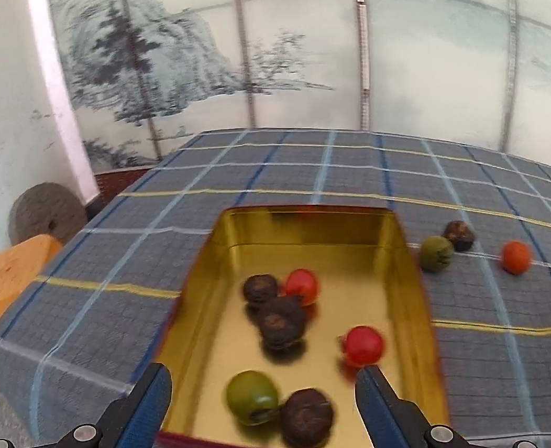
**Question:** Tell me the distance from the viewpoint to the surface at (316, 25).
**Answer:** roughly 930 mm

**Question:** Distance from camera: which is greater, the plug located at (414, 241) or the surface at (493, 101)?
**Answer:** no plug visible

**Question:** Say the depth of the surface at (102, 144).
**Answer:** roughly 1502 mm

